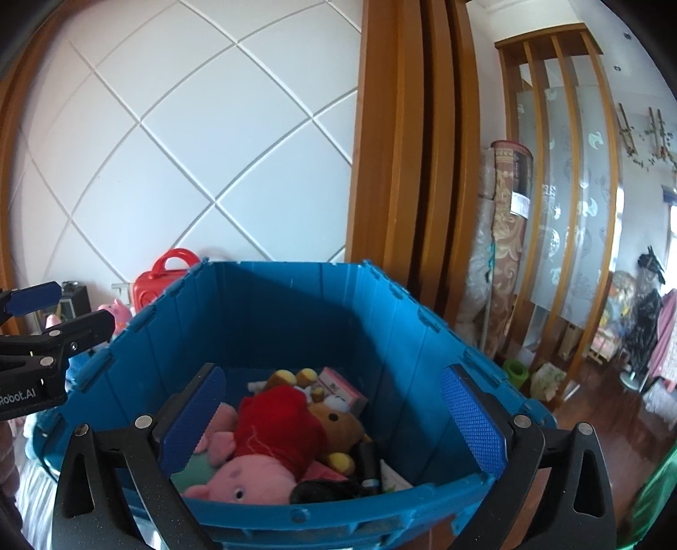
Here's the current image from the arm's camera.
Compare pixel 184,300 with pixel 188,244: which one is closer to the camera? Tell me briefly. It's pixel 184,300.
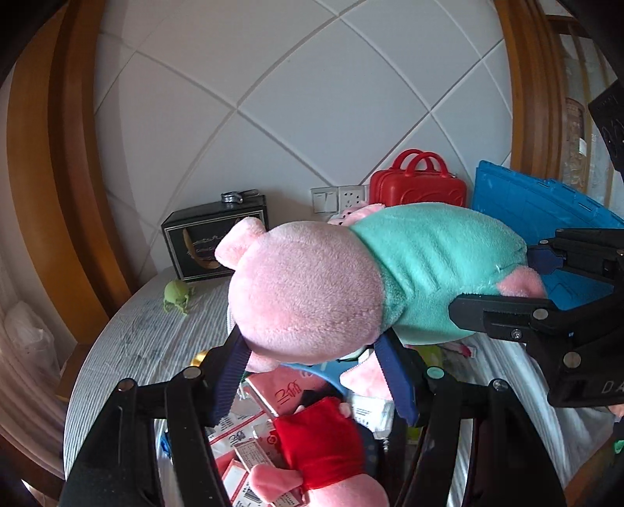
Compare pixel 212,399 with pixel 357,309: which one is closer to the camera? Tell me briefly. It's pixel 212,399.
